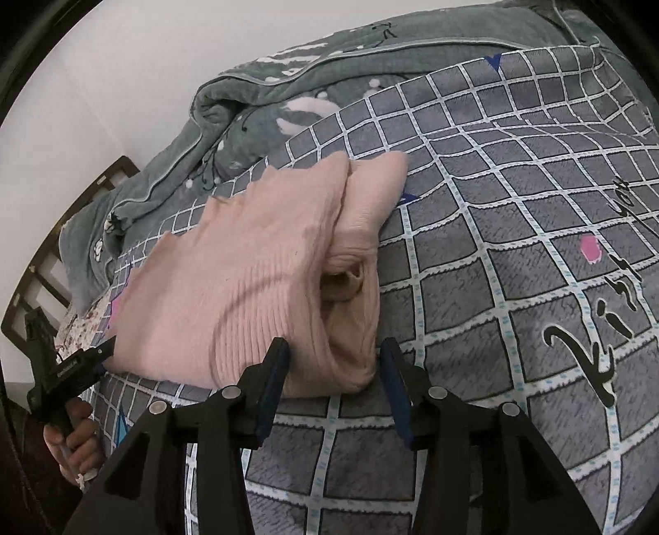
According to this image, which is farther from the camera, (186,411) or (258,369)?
(258,369)

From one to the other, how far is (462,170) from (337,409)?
7.26 inches

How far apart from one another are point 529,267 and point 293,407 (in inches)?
5.21

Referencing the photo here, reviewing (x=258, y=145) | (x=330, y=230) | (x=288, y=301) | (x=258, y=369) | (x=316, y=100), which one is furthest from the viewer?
(x=258, y=145)

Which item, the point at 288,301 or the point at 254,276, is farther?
the point at 254,276

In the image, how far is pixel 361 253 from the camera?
0.442ft

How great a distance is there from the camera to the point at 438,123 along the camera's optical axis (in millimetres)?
224

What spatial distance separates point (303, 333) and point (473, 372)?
0.236ft

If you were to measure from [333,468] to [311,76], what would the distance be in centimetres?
41.6

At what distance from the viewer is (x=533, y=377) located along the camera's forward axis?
6.5 centimetres

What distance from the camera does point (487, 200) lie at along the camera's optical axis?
13.7 cm

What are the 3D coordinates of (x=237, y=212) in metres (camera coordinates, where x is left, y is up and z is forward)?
(0.113, 0.080, 0.275)

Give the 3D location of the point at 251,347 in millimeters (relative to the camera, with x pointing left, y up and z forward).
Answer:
(41, -33, 119)

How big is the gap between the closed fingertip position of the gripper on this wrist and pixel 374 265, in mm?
49

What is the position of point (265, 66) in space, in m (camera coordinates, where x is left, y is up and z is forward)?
(0.132, 0.410, 0.344)

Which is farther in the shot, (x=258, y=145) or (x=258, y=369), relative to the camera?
(x=258, y=145)

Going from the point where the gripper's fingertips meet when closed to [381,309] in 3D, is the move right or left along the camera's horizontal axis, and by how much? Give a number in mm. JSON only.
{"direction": "right", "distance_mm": 24}

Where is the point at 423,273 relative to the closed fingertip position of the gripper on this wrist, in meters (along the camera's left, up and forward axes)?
(-0.047, 0.040, 0.001)

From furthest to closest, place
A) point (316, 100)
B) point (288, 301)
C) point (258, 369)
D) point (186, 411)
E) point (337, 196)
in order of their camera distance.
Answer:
point (316, 100) → point (337, 196) → point (288, 301) → point (258, 369) → point (186, 411)

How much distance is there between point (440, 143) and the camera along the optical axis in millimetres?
203

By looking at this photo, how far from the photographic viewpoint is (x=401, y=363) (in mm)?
89

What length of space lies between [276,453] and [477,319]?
10.7cm

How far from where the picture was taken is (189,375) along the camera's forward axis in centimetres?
13.5

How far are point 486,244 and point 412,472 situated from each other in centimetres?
11.3

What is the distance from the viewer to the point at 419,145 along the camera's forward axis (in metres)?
0.22

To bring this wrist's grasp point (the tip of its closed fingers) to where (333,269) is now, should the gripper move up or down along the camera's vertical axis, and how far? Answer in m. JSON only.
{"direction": "up", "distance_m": 0.042}

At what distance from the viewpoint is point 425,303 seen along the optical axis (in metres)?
0.12
